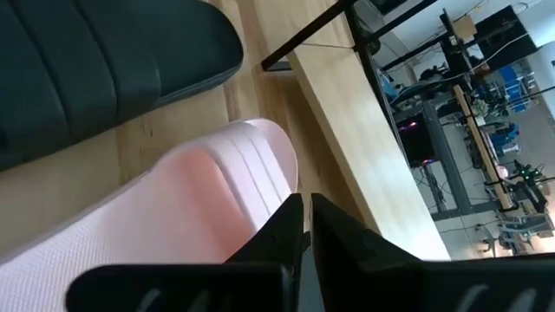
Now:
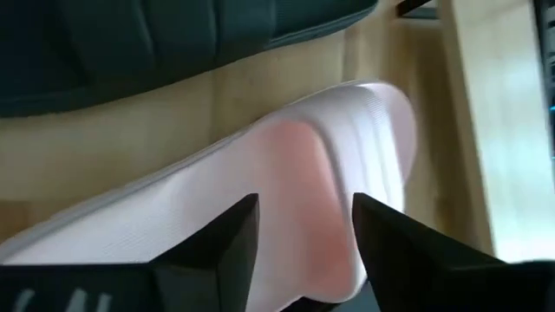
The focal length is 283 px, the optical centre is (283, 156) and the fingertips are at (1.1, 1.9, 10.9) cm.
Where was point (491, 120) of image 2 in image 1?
[351, 139]
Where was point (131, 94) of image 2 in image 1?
[42, 154]
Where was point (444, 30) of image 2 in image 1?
[298, 77]
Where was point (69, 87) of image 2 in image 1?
out of view
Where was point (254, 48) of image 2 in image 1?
[147, 106]
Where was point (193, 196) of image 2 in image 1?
[112, 224]
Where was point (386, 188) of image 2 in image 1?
[279, 197]
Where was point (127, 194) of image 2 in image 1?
[54, 235]
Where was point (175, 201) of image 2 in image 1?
[97, 231]
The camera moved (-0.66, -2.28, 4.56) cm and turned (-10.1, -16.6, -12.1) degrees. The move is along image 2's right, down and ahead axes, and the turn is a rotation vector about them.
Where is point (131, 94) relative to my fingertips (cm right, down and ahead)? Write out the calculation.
In image 1: (42, 154)
Lens distortion: small, but the parallax is too slight for a reliable depth
Depth ~ 12.3 cm
Right of the camera = (x - centre x) * depth / focal length = (131 - 283) * 12.3 / 283 = -6.6 cm
Down from the camera = (y - centre y) * depth / focal length = (94 - 156) * 12.3 / 283 = -2.7 cm
From the fingertips = (right, down, depth) - fingertips = (-6.6, -2.7, 12.3) - (1.1, 1.9, 10.9) = (-7.7, -4.6, 1.4) cm
Between the fingers? no
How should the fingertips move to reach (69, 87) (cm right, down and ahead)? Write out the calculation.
In image 1: out of view, so can't triangulate
Depth ~ 9.5 cm
Right of the camera = (x - centre x) * depth / focal length = (69 - 283) * 9.5 / 283 = -7.2 cm
Down from the camera = (y - centre y) * depth / focal length = (87 - 156) * 9.5 / 283 = -2.3 cm
From the fingertips = (right, down, depth) - fingertips = (-7.2, -2.3, 9.5) - (1.1, 1.9, 10.9) = (-8.3, -4.2, -1.4) cm
Between the fingers? no
